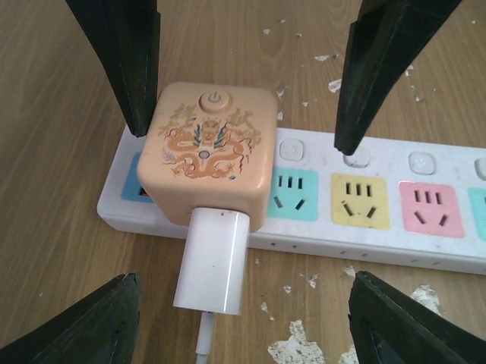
Moving straight at a fixed speed, which of the socket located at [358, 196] or the beige plug would take the camera more seconds to touch?
Answer: The socket
Moving sideways at a steady speed, the white charger block located at [129, 211] would exit the picture quickest by heading which way, right or left?
Answer: Left
Should a planner that only sees the right half of the picture be able to grasp the socket?
Answer: Yes
Panning a tight window horizontally from the beige plug toward the white charger block located at [129, 211]: is that a pan to the right or left?
Answer: Left
Cropping steadily from the left border, which object starts losing pixels first: the beige plug or the socket?
Answer: The beige plug
If a robot cleared objects in order of distance from the camera, nearest first, would the beige plug be cleared before the socket?
Answer: Yes
